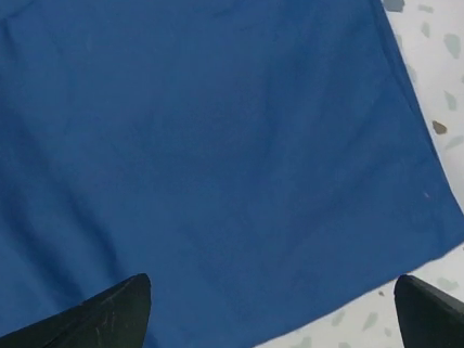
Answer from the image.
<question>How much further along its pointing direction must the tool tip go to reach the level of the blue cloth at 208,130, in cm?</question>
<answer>15.9</answer>
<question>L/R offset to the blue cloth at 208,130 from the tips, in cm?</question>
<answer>left: 4.5</answer>
